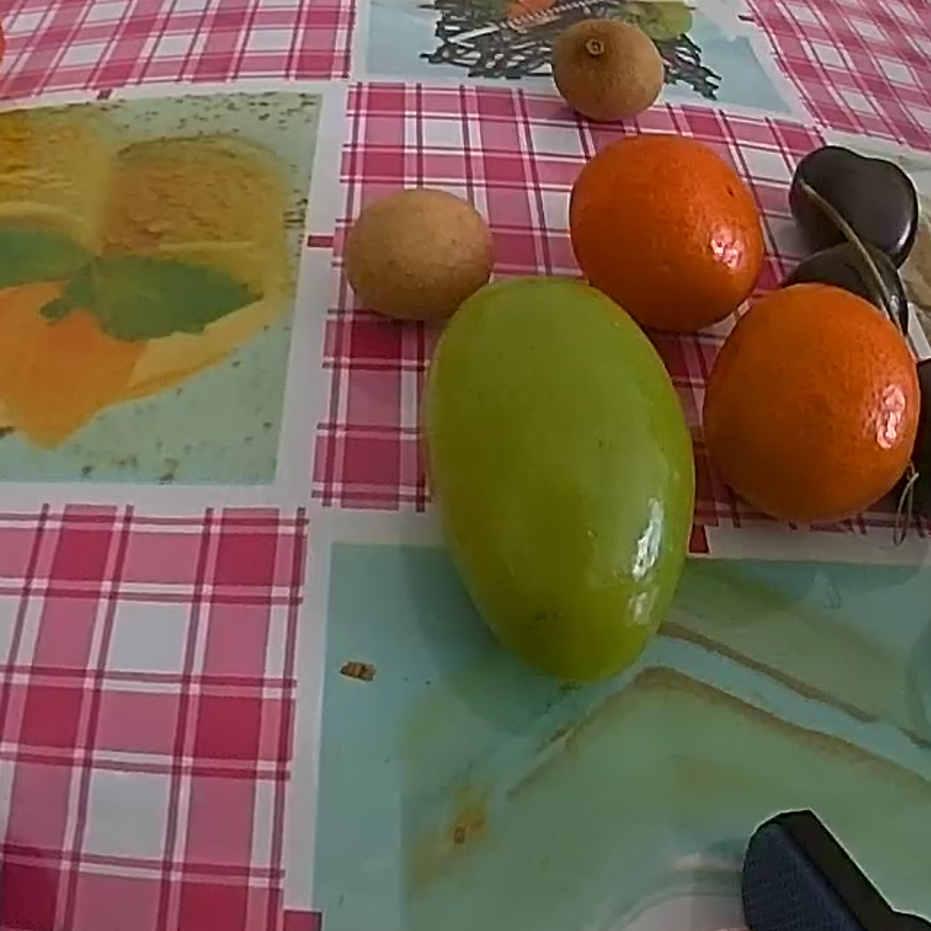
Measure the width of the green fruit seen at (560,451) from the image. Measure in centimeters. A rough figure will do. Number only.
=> 3
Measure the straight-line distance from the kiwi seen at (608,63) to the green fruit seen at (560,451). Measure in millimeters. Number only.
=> 117
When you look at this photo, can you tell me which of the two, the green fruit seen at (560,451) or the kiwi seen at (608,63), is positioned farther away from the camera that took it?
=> kiwi
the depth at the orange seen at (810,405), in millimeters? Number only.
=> 112
